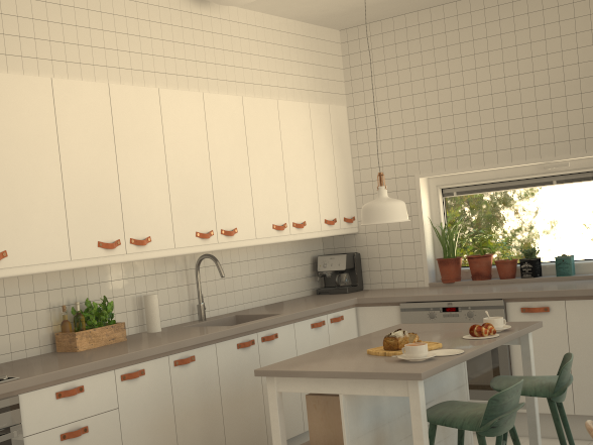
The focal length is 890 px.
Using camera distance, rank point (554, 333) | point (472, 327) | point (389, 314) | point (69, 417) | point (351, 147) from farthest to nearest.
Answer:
point (351, 147)
point (389, 314)
point (554, 333)
point (472, 327)
point (69, 417)

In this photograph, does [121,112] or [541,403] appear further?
[541,403]

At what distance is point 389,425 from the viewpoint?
13.3ft

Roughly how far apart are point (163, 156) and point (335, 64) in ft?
7.15

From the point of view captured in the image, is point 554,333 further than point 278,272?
No

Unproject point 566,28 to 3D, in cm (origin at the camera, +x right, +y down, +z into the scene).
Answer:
(172, -124, 599)

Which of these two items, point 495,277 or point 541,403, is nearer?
point 541,403

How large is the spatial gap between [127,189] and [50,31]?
0.90m

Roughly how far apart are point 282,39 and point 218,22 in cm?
72

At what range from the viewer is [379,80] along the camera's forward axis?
22.1 ft

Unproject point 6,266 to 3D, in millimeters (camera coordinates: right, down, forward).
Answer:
(-1344, 204, 4048)

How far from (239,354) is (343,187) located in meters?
2.02

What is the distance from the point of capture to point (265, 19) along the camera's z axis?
605cm

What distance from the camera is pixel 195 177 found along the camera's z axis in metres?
5.27

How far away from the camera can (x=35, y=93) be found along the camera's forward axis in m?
4.30

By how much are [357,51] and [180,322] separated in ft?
8.40

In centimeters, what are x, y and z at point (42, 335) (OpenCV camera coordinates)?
(-134, 60, 461)

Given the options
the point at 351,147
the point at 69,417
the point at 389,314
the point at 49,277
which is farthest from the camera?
the point at 351,147

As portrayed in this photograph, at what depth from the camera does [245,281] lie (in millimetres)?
6165

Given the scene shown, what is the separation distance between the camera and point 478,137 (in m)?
6.34

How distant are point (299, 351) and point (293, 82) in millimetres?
1900

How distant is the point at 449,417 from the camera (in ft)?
12.0

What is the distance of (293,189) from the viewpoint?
616 cm
